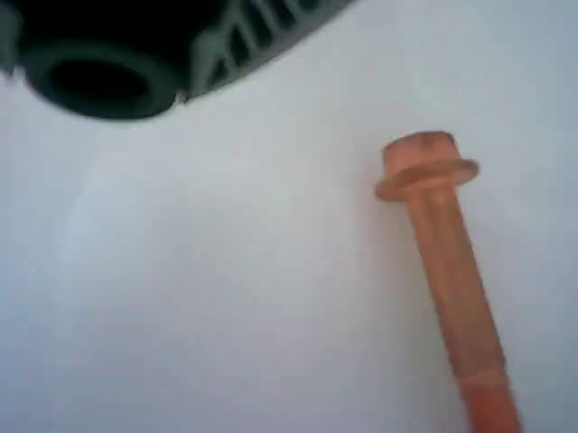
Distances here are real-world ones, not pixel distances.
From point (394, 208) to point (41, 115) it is 16 cm.
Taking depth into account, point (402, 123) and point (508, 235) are 7 cm apart.
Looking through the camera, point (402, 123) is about 17 cm away.
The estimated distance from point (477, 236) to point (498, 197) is 2 cm.
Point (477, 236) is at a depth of 18 cm.
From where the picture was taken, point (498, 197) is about 18 cm away.
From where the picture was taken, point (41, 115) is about 18 cm away.
